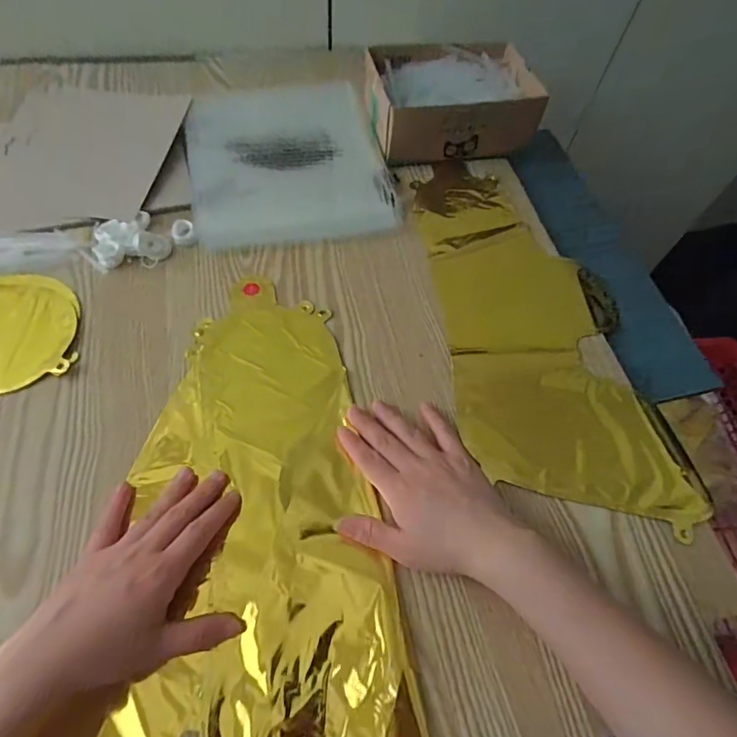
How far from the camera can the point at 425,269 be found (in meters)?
0.48

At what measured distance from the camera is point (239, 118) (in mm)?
556

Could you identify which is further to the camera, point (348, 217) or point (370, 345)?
point (348, 217)

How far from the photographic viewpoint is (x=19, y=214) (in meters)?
0.47

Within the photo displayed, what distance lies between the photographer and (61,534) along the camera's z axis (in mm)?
336

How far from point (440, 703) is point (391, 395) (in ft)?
0.72

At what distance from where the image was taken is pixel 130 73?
62.3 centimetres

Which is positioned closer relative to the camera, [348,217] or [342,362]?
[342,362]

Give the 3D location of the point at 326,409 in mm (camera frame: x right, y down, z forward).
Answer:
(-34, 34, 395)

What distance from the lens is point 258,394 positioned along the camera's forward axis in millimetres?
401

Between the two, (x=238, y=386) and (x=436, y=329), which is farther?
(x=436, y=329)

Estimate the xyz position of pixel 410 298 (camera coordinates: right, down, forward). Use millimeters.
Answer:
(40, -68, 462)

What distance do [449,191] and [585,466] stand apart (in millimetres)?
331

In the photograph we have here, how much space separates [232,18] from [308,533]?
94.4 centimetres

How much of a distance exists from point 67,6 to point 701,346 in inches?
44.93

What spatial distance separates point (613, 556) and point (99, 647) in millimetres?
346

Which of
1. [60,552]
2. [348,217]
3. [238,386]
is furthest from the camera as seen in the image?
[348,217]

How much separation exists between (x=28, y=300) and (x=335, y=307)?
10.79 inches

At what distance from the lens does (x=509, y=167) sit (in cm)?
56.8

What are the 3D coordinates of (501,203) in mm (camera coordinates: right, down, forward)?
(148, -184, 531)

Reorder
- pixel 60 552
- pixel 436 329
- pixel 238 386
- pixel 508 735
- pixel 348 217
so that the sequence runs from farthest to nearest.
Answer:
1. pixel 348 217
2. pixel 436 329
3. pixel 238 386
4. pixel 60 552
5. pixel 508 735

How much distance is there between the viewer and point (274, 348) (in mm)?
424

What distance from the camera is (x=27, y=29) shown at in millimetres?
654
